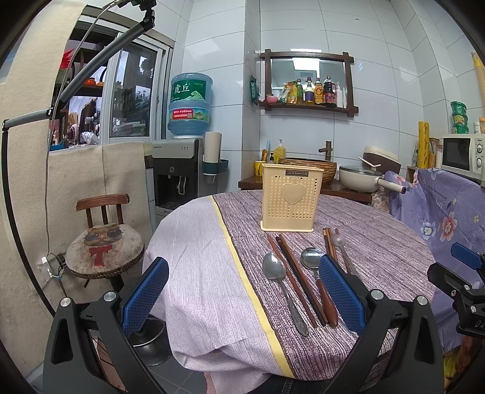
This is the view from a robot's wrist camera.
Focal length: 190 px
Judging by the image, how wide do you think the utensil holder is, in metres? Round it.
The real width of the utensil holder is roughly 0.13 m.

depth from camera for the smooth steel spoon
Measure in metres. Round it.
Relative to the camera, the smooth steel spoon sits at a depth of 0.27 m.

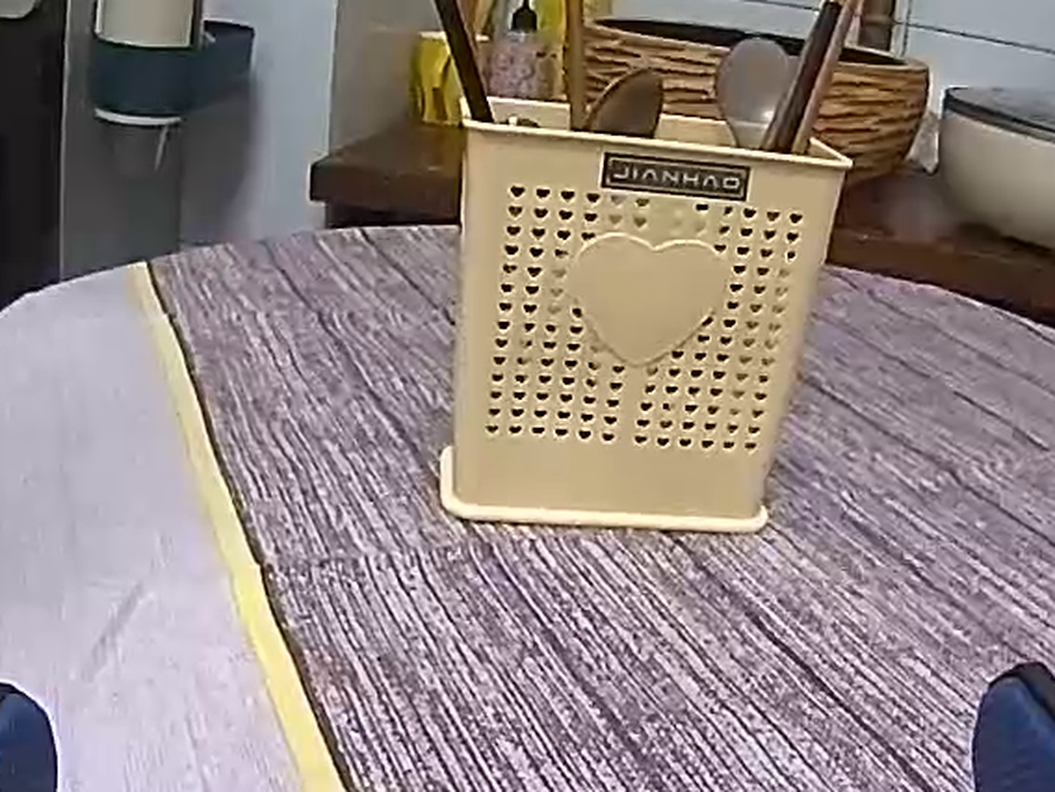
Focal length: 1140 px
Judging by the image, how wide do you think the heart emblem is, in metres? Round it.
The real width of the heart emblem is roughly 0.05 m.

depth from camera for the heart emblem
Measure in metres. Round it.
Relative to the camera, the heart emblem sits at a depth of 0.42 m.

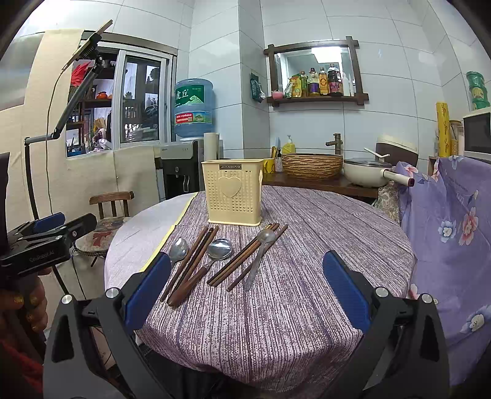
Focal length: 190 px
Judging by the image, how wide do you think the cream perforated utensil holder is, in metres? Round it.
The real width of the cream perforated utensil holder is roughly 0.13 m.

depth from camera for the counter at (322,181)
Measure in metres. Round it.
Relative to the camera, the counter sits at a depth of 0.95 m.

